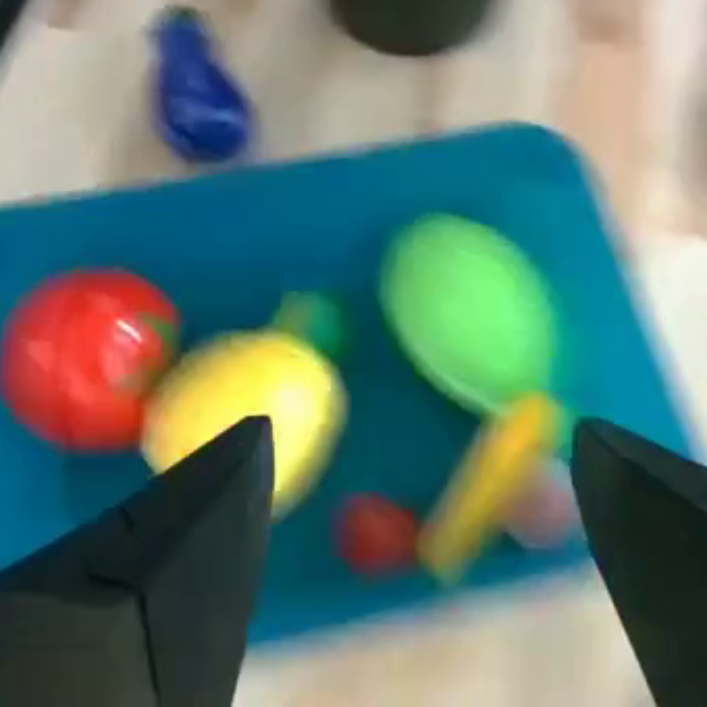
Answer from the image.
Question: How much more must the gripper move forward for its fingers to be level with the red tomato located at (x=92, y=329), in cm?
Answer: Around 7.9 centimeters

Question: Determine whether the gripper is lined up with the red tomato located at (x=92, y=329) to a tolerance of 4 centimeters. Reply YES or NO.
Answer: NO

